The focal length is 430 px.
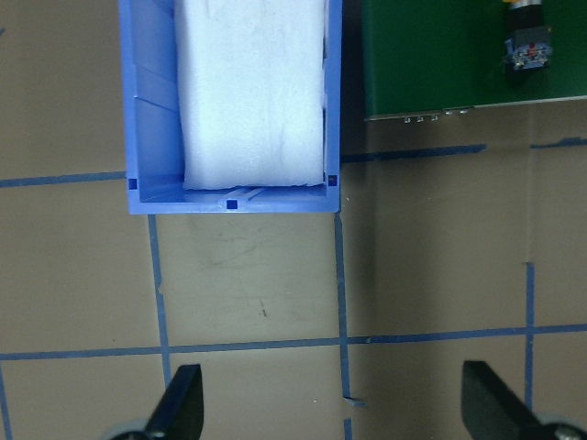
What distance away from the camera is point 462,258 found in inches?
21.34

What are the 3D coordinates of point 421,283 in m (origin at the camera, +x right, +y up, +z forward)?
(0.162, -0.080, 0.549)

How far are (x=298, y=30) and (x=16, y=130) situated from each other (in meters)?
0.381

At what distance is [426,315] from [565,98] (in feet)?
0.975

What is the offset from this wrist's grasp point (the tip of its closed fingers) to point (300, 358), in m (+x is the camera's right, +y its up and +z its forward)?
(-0.007, -0.126, 0.410)

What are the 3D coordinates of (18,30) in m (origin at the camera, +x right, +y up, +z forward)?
(-0.345, 0.238, 0.527)

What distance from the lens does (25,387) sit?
23.36 inches

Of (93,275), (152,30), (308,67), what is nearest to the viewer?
(152,30)

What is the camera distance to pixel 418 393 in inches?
22.43

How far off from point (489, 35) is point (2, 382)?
757 millimetres

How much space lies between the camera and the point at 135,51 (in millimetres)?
398

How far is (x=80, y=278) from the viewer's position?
1.862 ft

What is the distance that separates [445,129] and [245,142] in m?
0.244

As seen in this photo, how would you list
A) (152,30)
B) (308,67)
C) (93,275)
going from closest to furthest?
(152,30), (308,67), (93,275)

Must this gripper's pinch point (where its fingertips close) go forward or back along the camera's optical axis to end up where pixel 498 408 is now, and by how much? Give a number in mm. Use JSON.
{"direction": "back", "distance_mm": 42}

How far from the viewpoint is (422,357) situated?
563mm

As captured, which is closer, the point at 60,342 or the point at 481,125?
the point at 481,125

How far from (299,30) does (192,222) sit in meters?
0.266

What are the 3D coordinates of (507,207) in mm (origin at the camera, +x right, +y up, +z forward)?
(264, 18, 531)

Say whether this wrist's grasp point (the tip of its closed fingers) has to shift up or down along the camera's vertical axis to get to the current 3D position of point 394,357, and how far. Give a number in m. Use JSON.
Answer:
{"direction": "down", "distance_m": 0.123}

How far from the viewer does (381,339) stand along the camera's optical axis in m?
0.561

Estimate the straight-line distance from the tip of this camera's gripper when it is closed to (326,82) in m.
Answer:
0.289

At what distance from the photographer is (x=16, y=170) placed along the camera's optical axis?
0.551m

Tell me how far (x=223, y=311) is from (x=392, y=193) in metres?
0.268

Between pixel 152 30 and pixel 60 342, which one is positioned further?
pixel 60 342

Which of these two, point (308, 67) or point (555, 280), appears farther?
point (555, 280)

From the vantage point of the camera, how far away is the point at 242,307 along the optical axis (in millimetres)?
564
